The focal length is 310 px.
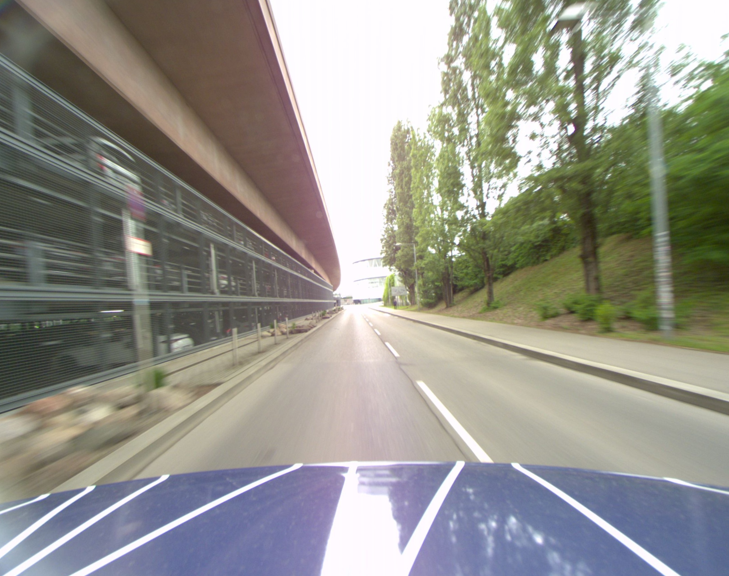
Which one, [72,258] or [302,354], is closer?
[72,258]

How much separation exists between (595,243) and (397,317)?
19.2 meters

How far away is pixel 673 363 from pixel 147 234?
12694 millimetres

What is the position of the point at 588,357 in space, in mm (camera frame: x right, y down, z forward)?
(5092, 1597, 7278)

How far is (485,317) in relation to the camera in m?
21.0

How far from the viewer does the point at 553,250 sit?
24.8 meters

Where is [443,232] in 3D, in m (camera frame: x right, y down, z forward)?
(5.73, -4.00, 23.38)

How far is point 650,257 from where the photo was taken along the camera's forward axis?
50.0 ft

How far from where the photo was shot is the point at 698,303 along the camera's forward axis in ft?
33.9

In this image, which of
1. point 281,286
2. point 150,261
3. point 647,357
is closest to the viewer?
point 647,357

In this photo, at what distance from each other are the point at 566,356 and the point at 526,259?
22.9 meters

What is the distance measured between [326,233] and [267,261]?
1944cm

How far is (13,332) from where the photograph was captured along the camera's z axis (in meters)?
4.98

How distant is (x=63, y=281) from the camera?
6.17m

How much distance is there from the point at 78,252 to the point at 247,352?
570 cm

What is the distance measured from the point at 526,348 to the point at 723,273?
27.6 feet

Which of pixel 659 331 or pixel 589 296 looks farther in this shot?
pixel 589 296

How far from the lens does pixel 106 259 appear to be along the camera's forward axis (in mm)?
7013

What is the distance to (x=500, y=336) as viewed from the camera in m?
11.3

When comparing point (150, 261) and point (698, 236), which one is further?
point (698, 236)

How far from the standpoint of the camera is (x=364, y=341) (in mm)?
13367

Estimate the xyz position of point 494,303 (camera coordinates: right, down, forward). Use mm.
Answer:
(9091, 1166, 22301)

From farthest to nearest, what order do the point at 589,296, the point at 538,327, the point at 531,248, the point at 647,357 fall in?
the point at 531,248, the point at 538,327, the point at 589,296, the point at 647,357
